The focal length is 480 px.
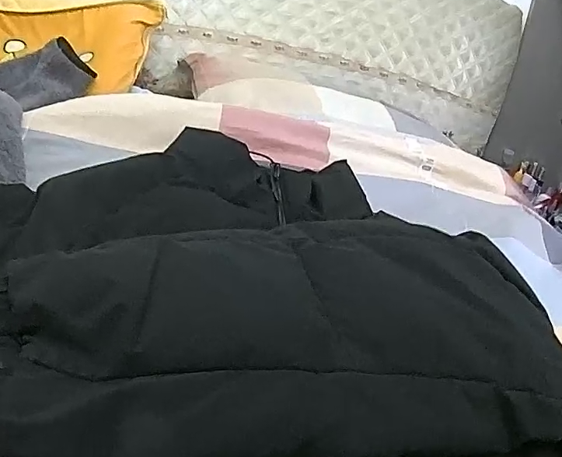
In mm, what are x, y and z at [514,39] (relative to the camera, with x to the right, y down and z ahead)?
(703, -580, 1207)

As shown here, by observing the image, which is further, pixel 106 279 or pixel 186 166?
pixel 186 166

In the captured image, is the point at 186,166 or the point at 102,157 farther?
the point at 102,157

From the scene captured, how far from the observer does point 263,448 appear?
0.655ft

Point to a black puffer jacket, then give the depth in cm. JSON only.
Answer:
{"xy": [175, 313], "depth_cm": 23.5}

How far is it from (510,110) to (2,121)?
4.410 ft

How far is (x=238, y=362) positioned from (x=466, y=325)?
0.490 feet

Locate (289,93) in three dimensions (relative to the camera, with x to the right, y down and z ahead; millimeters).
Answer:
(26, -265, 914)

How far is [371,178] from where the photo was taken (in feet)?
2.407

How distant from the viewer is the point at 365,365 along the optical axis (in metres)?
0.239

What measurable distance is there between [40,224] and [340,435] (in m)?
0.271

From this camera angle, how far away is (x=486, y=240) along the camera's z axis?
0.402 m

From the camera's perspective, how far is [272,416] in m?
0.206

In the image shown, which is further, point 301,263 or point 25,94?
point 25,94

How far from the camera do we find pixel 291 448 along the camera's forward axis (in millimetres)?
203

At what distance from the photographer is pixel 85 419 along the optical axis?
0.612ft

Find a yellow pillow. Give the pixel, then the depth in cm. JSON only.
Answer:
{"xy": [4, 33], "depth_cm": 79.7}

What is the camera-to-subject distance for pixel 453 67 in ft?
3.950

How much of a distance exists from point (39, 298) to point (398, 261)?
0.736 feet
